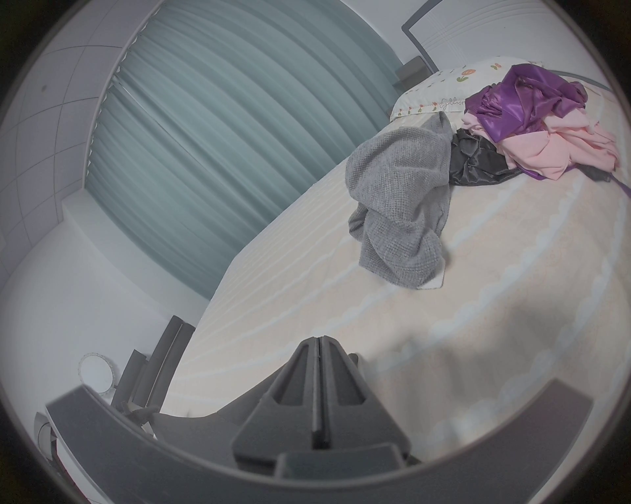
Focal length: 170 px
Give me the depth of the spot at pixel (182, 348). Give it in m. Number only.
1.541

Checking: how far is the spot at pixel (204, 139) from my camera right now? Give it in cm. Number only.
105.6

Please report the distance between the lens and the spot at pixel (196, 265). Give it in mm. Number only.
1828

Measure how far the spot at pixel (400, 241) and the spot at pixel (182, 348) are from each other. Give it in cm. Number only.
246.6

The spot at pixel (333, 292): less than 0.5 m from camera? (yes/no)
yes

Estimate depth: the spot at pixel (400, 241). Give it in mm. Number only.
154

